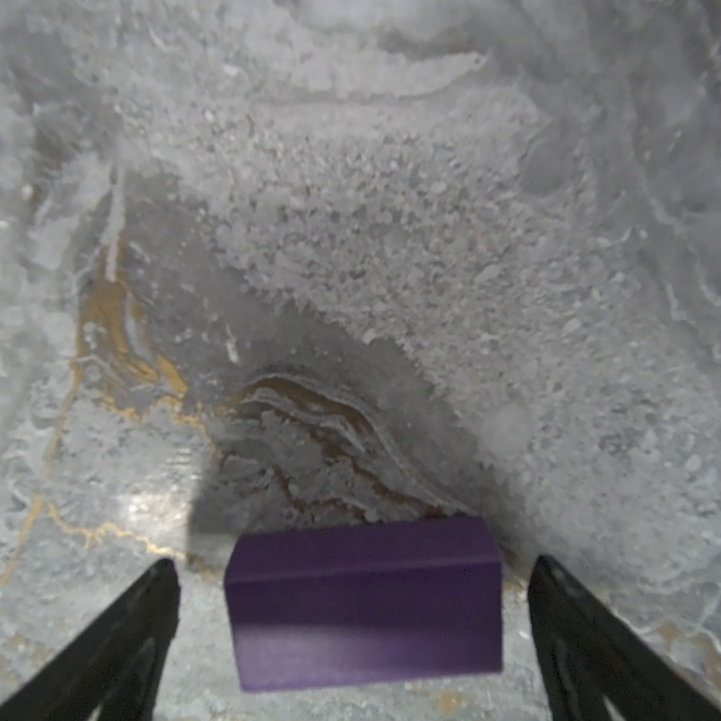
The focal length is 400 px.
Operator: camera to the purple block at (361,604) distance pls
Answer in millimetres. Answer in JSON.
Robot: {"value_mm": 89}
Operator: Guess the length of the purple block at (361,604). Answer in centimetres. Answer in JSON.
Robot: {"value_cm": 6.0}
